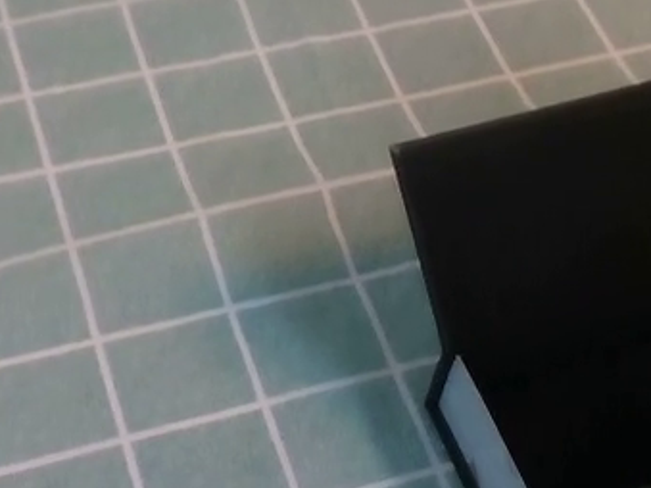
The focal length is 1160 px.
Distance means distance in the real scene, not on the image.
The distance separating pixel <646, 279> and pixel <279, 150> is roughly 153 mm.
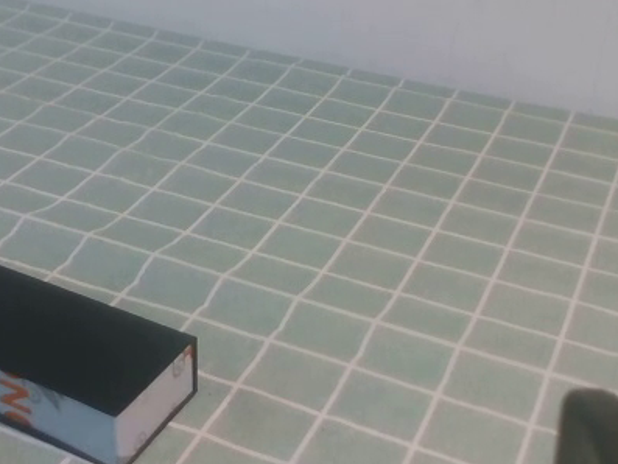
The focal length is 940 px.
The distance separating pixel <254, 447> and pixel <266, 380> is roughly 54 mm.
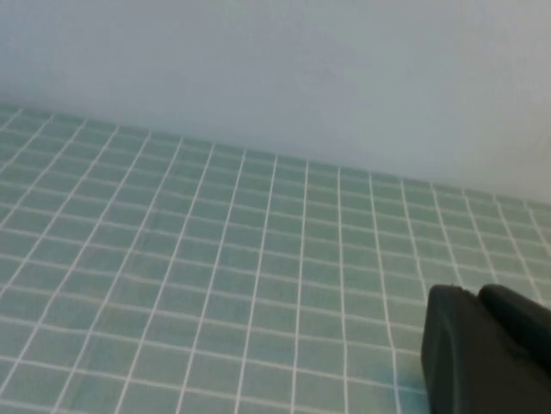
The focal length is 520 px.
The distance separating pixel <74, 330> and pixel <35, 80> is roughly 469 mm.
